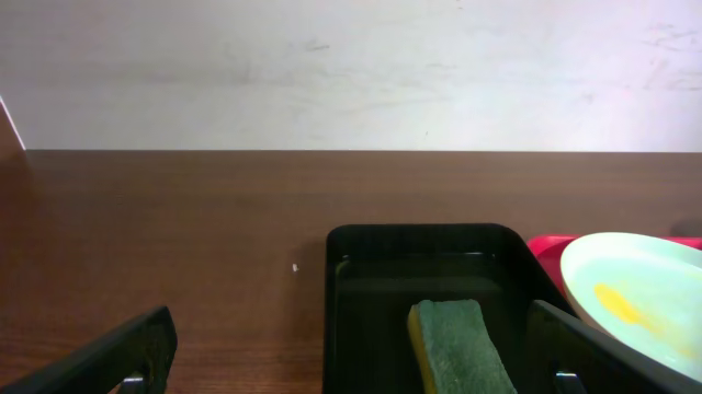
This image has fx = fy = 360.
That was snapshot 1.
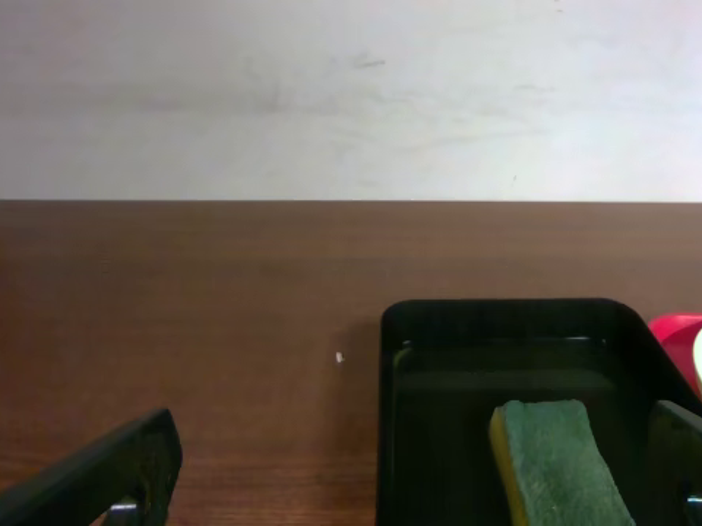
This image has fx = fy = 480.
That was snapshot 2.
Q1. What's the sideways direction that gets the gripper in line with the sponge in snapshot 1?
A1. right

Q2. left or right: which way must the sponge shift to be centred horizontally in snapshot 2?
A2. left

